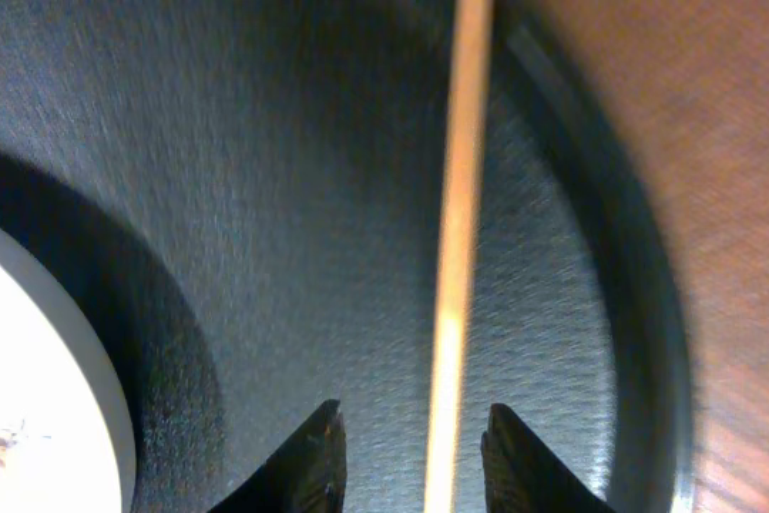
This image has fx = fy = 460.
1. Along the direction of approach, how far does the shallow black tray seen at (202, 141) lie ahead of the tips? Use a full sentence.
Moving straight along its axis, the tool tip reaches the level of the shallow black tray seen at (202, 141) after 61 mm.
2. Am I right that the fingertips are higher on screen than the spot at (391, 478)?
Yes.
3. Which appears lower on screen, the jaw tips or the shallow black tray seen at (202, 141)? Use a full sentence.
The jaw tips are lower in the photo.
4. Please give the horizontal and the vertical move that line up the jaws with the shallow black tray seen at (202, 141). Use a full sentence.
For a straight-on approach to the shallow black tray seen at (202, 141), shift the end effector 60 mm left and 46 mm up.
